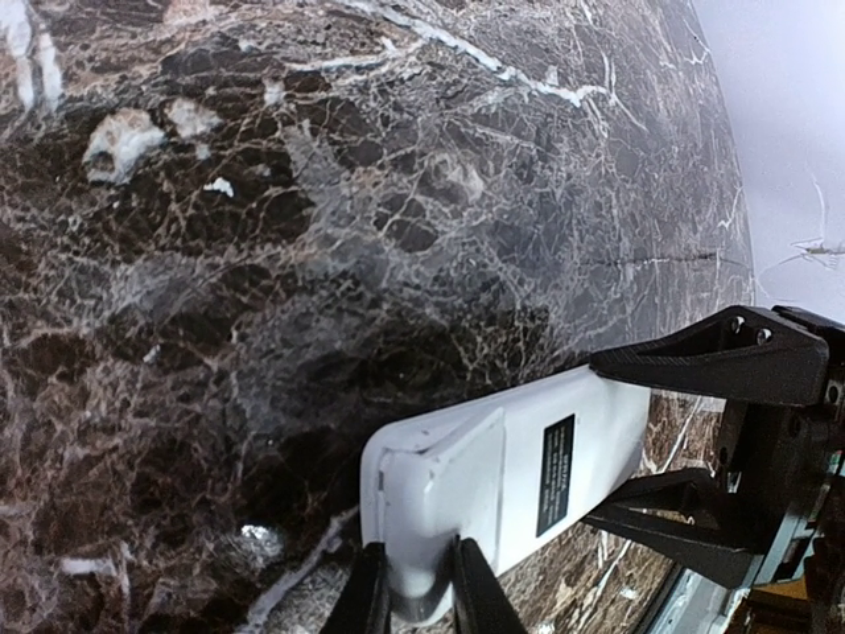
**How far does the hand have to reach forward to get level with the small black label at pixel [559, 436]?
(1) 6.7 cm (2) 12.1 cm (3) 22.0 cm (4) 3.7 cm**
(4) 3.7 cm

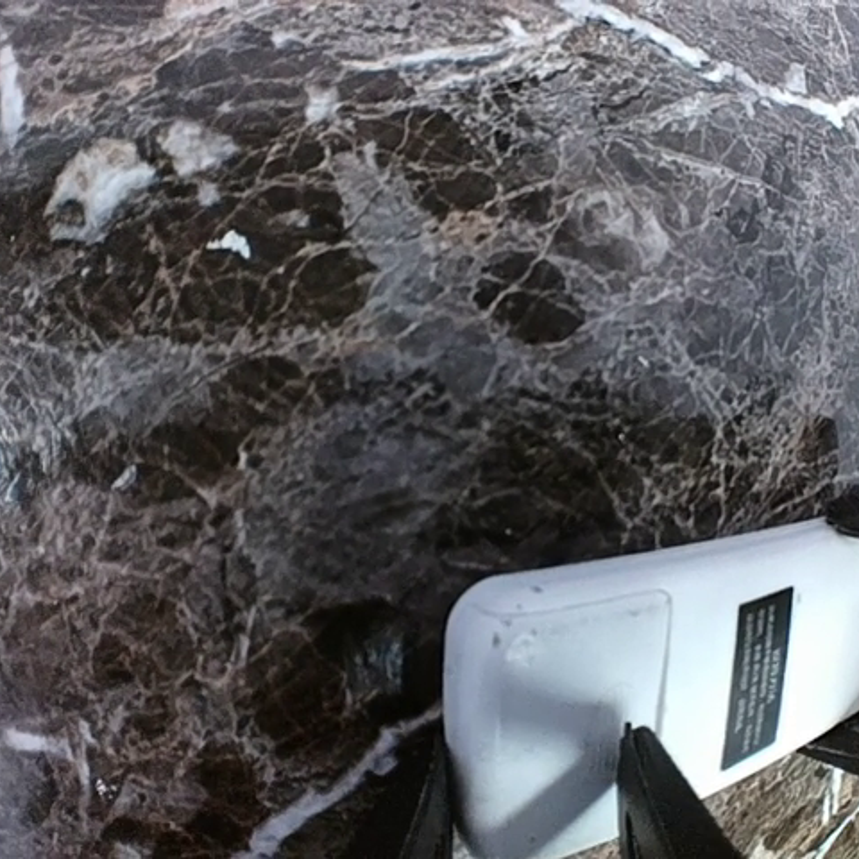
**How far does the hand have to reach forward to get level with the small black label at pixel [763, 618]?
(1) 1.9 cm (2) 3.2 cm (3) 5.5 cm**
(1) 1.9 cm

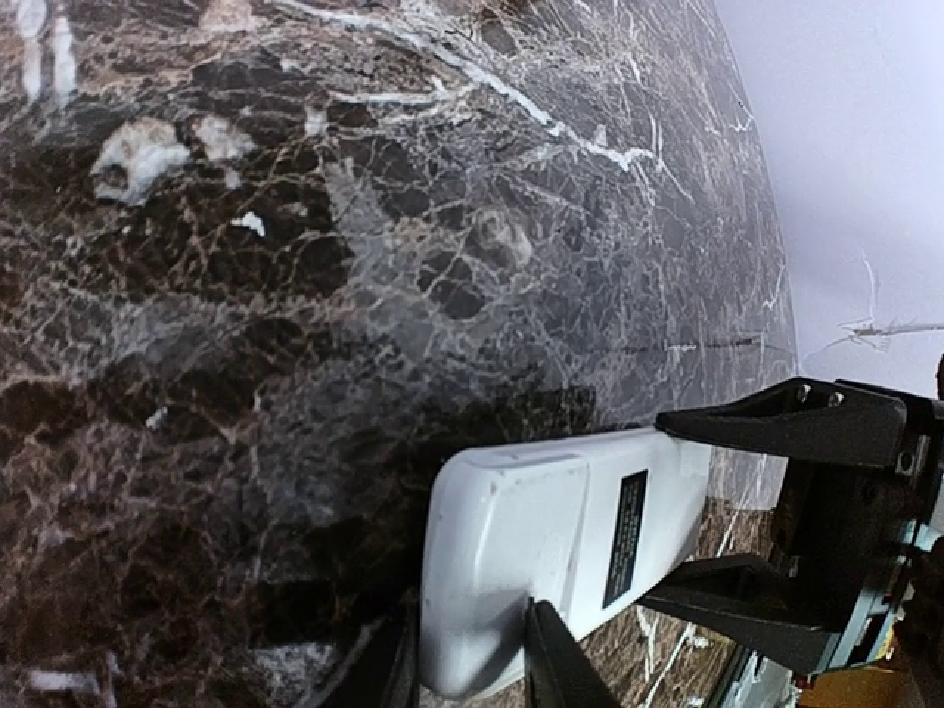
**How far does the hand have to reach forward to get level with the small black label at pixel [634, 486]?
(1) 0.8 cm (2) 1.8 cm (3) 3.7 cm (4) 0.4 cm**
(3) 3.7 cm

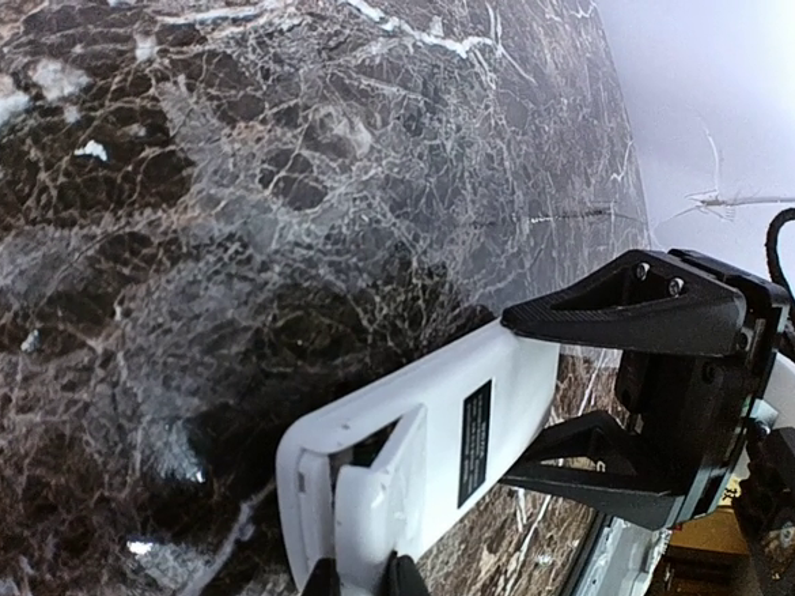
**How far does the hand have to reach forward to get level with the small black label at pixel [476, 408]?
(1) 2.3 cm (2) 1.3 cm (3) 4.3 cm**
(3) 4.3 cm

